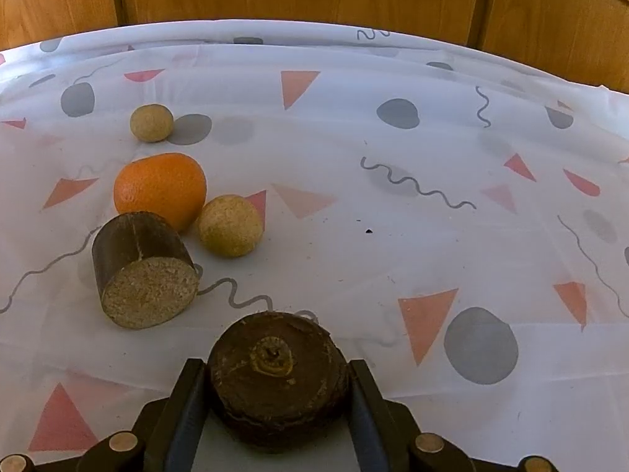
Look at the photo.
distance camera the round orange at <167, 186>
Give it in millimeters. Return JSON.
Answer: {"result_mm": 147}
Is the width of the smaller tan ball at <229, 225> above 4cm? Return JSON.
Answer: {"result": false}
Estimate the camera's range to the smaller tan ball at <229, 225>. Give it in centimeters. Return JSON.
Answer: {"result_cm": 14.7}
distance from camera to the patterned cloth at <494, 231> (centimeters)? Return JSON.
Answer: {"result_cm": 17.0}
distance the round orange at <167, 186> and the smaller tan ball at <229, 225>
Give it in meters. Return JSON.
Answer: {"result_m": 0.030}
